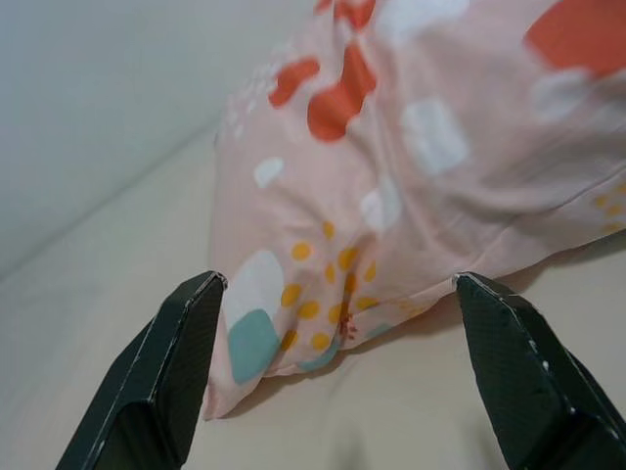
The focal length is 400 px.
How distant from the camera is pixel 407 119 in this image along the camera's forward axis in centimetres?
23.7

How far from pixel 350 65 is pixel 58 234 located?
2.781 ft

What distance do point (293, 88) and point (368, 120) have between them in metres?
0.09

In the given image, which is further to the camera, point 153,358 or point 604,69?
point 604,69

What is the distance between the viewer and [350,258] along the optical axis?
0.811 ft

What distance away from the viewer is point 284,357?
0.910 feet

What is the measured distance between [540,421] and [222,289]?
7.8 centimetres

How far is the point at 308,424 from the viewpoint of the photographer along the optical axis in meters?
0.27

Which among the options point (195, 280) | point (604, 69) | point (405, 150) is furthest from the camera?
point (405, 150)

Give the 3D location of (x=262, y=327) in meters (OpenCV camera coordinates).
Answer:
(-0.037, 0.064, 0.274)

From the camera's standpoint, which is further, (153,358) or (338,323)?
(338,323)

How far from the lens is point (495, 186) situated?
21.5 cm

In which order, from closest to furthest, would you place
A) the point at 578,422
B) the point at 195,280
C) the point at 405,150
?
the point at 578,422
the point at 195,280
the point at 405,150

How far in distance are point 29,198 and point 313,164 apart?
0.81 meters

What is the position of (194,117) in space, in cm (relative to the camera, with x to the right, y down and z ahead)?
(-25.5, -24.3, 83.2)

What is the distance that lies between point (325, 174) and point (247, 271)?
3.54 inches

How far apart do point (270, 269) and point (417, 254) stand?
3.97 inches

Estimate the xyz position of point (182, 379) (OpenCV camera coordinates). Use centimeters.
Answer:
(-2.6, 2.8, 7.7)

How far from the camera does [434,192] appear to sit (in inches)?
8.81

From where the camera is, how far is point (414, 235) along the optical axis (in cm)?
23.1

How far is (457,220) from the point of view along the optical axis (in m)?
0.22

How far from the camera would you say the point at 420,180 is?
0.744 ft

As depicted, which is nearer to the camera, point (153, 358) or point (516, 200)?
point (153, 358)
